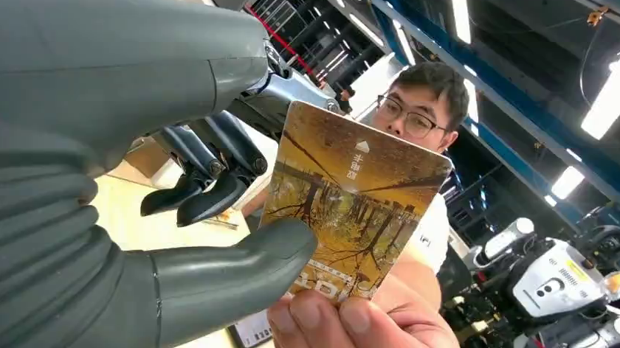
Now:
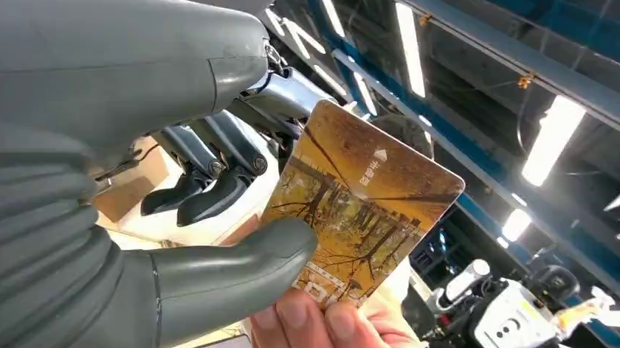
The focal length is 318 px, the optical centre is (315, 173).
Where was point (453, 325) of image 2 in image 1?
[490, 282]
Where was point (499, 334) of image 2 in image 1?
[540, 293]
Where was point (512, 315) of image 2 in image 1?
[556, 275]
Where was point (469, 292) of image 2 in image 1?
[510, 250]
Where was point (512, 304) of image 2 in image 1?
[557, 264]
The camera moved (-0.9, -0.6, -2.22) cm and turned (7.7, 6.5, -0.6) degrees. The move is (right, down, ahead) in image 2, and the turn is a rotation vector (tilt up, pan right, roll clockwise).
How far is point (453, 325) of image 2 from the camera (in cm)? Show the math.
Same point in image 1: (490, 282)
Lens distortion: small
Corrected for the turn = (490, 282) rotated by (-7.7, -6.5, 0.6) degrees = (452, 326)
Shift in x = 452 - 453 = -1 px, too small to triangulate
Estimated depth ≈ 165.1 cm
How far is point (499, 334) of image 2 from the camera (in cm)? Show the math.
Same point in image 1: (540, 293)
Lens distortion: small
Corrected for the turn = (540, 293) rotated by (-7.7, -6.5, 0.6) degrees = (500, 336)
Shift in y = 336 - 334 = 2 px, too small to triangulate
Estimated depth ≈ 149.6 cm
